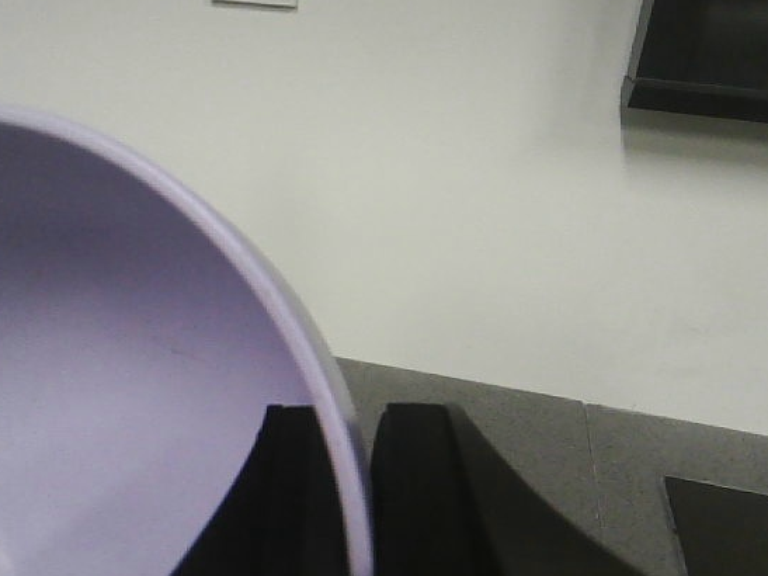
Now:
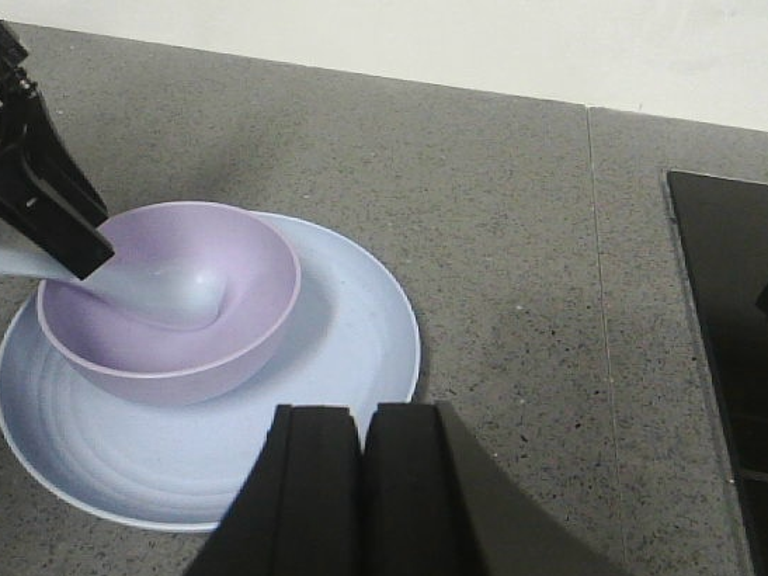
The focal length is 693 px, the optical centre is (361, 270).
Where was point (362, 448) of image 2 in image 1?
on the gripper
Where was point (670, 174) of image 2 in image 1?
[667, 480]
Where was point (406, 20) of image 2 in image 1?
[417, 321]
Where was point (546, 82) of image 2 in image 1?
[545, 379]
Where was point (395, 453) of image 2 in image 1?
on the gripper
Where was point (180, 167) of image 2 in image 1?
hidden
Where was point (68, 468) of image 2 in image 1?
out of view
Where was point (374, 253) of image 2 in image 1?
hidden
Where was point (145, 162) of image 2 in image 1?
hidden
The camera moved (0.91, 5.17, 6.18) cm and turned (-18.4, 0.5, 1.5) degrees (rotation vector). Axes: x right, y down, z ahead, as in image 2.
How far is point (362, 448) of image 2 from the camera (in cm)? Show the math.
In image 1: it moves with the camera, so can't triangulate
Depth by eye ≈ 10.3 cm
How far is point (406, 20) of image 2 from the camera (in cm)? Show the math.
In image 1: (417, 321)
Lens distortion: small
Without the rotation = (417, 321) rotated by (18.4, -0.5, -1.5) degrees = (411, 93)
Disparity in y = 93 − 20 = 73 px
Pixels from centre = 93 − 270 = -177 px
Depth = (focal length × move down − pixels from centre × move ahead) ÷ disparity = (693 × 5.17 − (-177) × 6.18) ÷ 73 = (3582.81 − (-1093.86)) ÷ 73 = 4676.67 ÷ 73 = 64.1 cm
